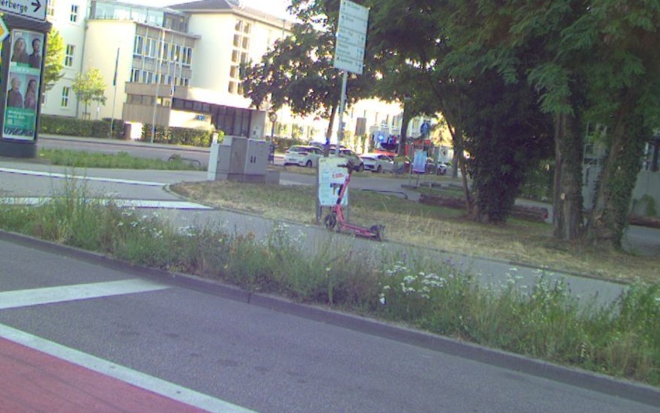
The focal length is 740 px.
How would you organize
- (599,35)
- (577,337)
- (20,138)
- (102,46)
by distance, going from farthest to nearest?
(102,46)
(20,138)
(599,35)
(577,337)

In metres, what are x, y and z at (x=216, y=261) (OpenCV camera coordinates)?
(-1.36, 0.63, 8.78)

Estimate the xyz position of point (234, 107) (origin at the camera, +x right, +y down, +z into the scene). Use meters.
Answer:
(-9.18, -9.03, 69.86)

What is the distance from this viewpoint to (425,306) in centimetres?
790

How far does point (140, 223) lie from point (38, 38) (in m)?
15.9

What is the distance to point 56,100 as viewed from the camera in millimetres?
70608

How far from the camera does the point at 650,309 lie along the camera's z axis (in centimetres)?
751

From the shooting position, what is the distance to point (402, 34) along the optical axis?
1987cm

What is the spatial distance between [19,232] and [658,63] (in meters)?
12.4

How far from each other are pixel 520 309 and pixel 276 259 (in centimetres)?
274

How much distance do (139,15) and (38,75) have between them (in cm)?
5490

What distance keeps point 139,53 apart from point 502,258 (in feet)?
215

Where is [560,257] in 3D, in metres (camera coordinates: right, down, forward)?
(3.93, 0.82, 13.74)

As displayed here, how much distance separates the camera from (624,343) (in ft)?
22.9

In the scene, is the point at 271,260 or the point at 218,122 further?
the point at 218,122

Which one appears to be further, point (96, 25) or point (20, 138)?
point (96, 25)

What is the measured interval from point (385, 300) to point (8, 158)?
18.5 metres

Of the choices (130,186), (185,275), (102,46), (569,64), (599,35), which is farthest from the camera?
(102,46)

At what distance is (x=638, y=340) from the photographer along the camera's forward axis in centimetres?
721

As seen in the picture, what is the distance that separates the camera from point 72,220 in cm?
957

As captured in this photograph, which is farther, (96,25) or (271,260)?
(96,25)

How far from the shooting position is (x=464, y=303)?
27.2ft

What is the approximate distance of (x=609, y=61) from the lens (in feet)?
45.7
